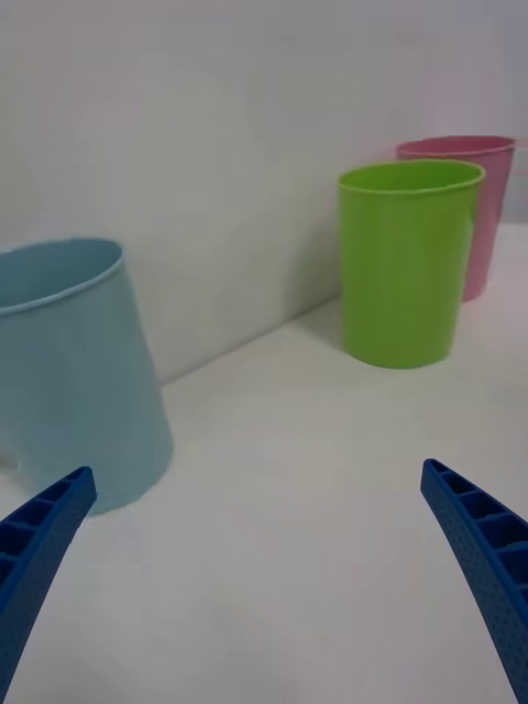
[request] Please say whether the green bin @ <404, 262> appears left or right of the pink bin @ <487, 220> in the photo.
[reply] left
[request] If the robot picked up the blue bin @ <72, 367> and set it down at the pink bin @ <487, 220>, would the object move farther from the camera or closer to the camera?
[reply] farther
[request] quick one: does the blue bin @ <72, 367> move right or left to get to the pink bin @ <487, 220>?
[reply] right
